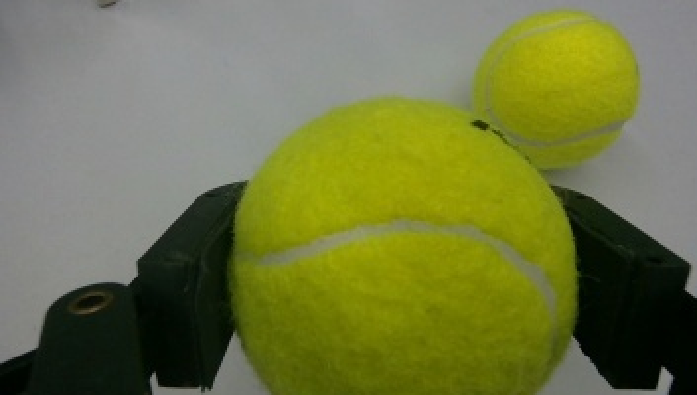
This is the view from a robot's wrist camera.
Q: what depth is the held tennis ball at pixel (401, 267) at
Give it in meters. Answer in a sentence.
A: In camera coordinates, the held tennis ball at pixel (401, 267) has a depth of 0.060 m.
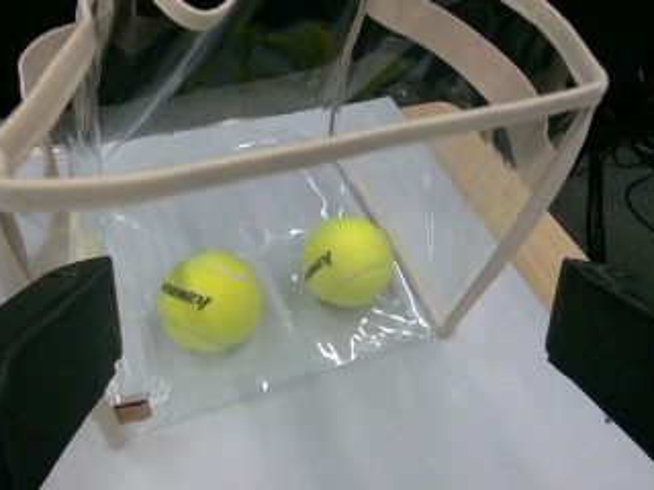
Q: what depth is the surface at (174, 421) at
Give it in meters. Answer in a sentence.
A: In camera coordinates, the surface at (174, 421) has a depth of 0.279 m.
